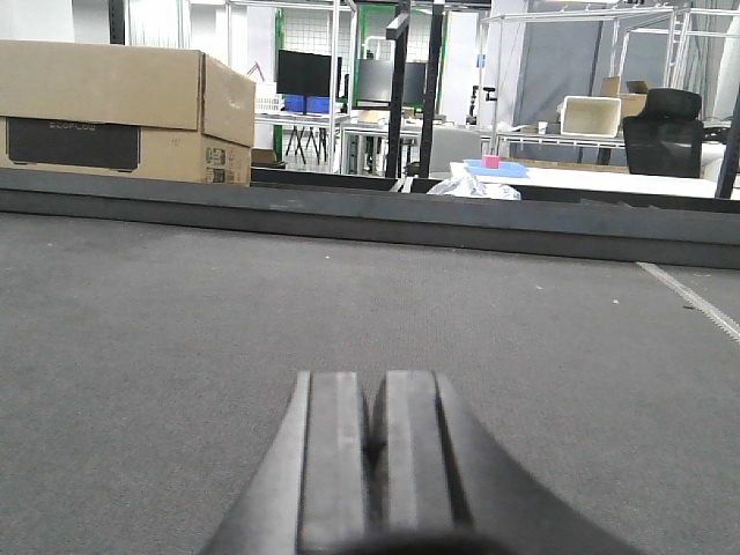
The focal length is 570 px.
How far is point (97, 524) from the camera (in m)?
0.316
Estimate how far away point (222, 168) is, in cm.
106.2
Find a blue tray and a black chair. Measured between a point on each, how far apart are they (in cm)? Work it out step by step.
Blue tray: pixel (497, 170), depth ≈ 215.0 cm
Black chair: pixel (653, 121), depth ≈ 258.8 cm
Difference in the image plane ≈ 83.5 cm
Depth difference = 258.8 - 215.0 = 43.8 cm
Straight-line distance = √(difference in the image plane² + depth difference²) = √(83.5² + 43.8²) = 94.3 cm
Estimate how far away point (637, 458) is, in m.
0.407
